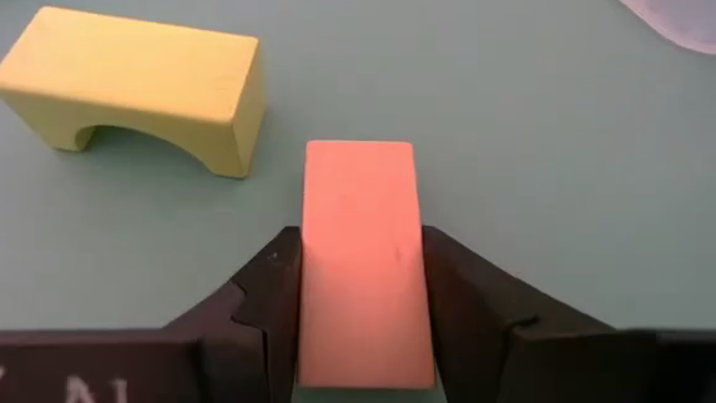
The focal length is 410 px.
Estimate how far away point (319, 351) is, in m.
0.085
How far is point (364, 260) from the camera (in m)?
0.091
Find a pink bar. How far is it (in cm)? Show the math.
Position in the image: (364, 322)
Opposite edges: (303, 265), (422, 265)
Size in pixels = 422 - 303 = 119 px
Actual size ≈ 2.7 cm
Distance from the camera = focal length × actual size / size in pixels = 410 × 2.7 / 119 = 9.3 cm
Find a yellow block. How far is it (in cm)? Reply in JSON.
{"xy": [96, 70], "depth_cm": 10.0}
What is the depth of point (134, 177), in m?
0.116
